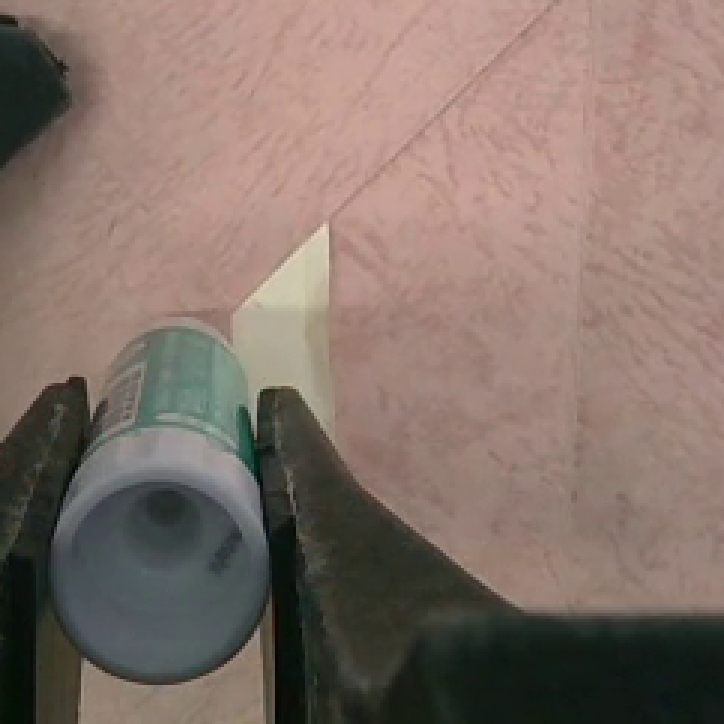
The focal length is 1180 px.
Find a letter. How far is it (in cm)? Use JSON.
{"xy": [285, 306], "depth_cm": 17.3}
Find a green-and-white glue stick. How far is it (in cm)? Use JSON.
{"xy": [160, 543], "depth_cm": 10.4}
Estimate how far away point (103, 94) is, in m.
0.168
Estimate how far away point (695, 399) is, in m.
0.171
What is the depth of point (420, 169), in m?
0.167
